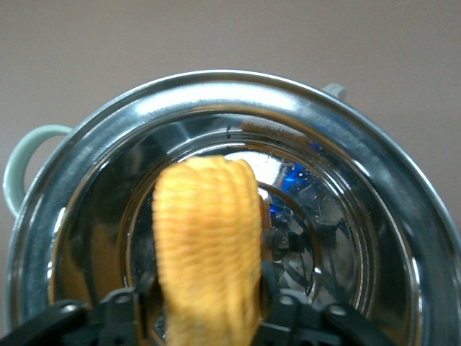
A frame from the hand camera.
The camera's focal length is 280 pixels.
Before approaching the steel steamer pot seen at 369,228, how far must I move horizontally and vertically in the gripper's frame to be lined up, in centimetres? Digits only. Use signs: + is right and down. [9.5, -2.5]
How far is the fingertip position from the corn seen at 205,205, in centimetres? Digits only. 7.1
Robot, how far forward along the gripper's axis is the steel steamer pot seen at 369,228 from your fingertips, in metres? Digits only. 0.009
